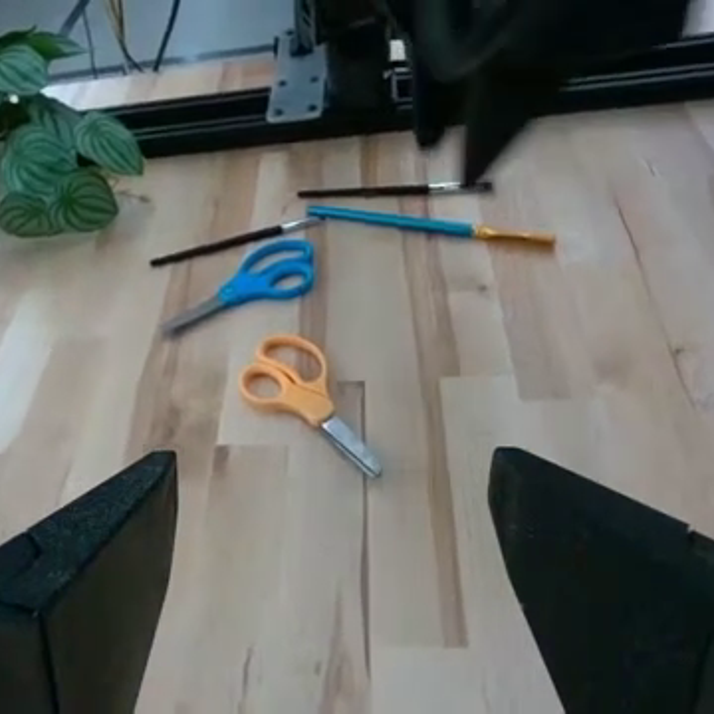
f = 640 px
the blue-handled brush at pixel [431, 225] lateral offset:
right 10.1 centimeters
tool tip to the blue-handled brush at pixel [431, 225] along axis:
37.5 centimeters
